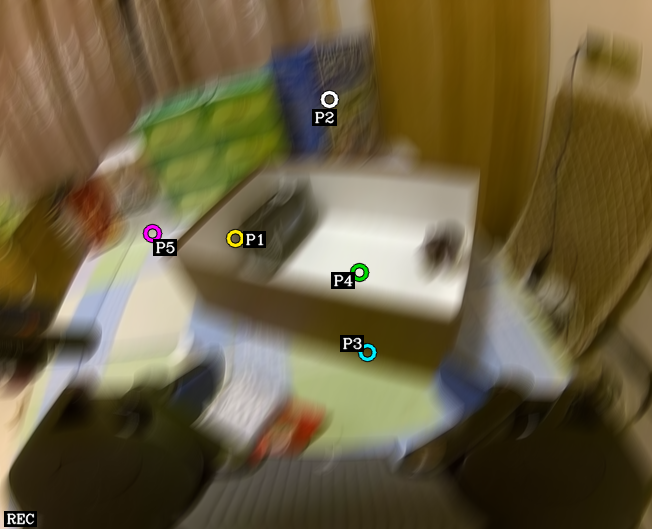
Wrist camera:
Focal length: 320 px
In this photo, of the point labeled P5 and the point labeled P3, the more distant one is the point labeled P5.
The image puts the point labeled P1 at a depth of 48.5 cm.
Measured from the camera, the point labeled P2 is 53.6 cm away.
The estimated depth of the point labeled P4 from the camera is 45.5 cm.
